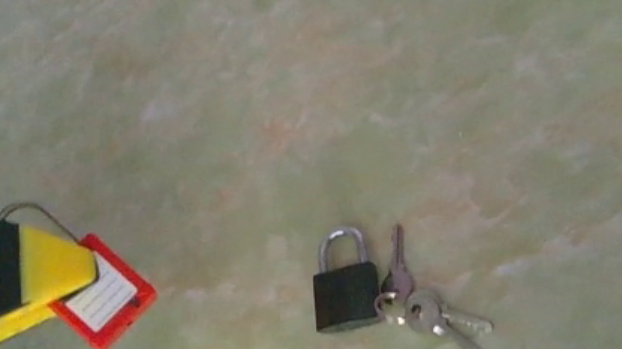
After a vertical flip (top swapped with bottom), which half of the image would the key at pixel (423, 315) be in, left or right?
right

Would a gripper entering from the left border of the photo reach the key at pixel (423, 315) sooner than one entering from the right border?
no

